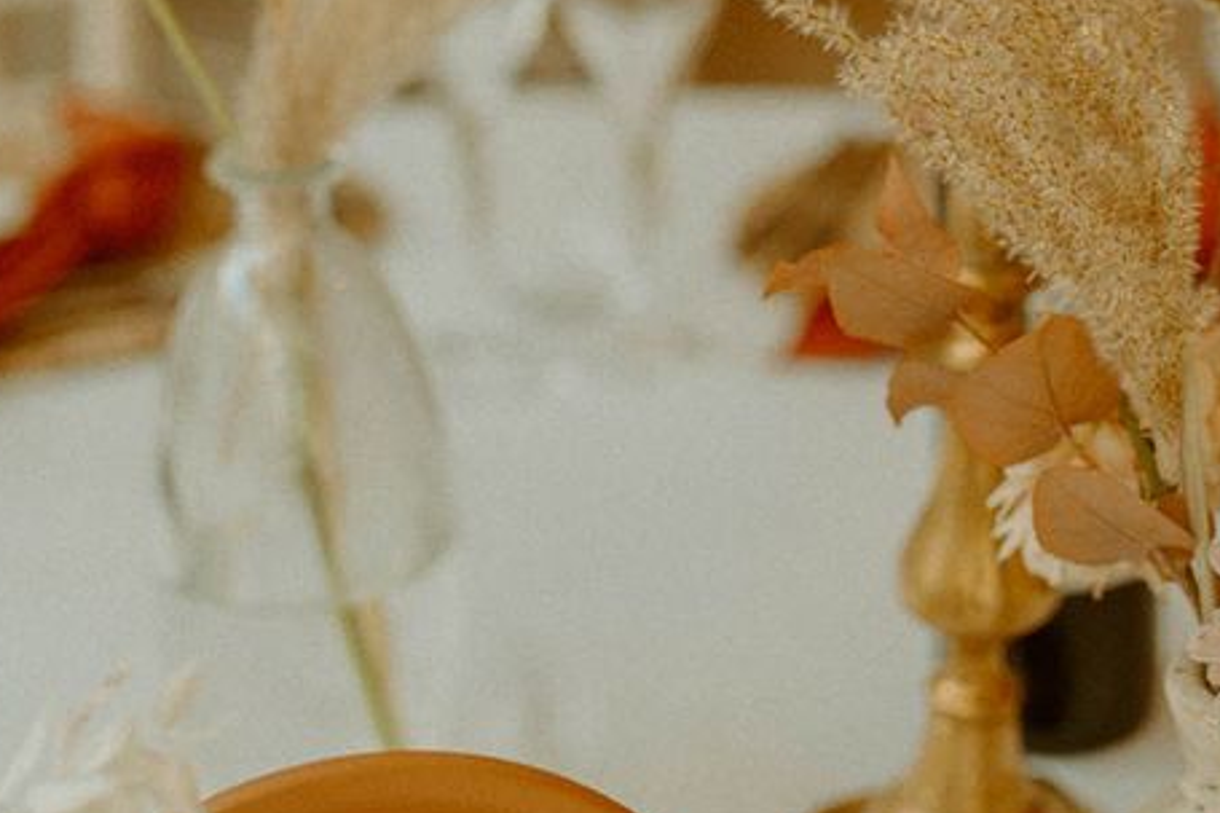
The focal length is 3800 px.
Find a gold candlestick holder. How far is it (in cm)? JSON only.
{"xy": [966, 704], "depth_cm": 99.3}
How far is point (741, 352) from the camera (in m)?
1.331
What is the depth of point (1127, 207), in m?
0.853
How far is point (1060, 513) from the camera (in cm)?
87.3
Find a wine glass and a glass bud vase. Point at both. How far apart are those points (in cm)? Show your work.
Wine glass: at (644, 76), depth ~ 135.1 cm
Glass bud vase: at (301, 449), depth ~ 110.9 cm
Difference across the image ~ 12.7 cm
Depth difference = 135.1 - 110.9 = 24.2 cm
Straight-line distance = sqrt(difference across the image**2 + depth difference**2) = sqrt(12.7**2 + 24.2**2) = 27.3 cm
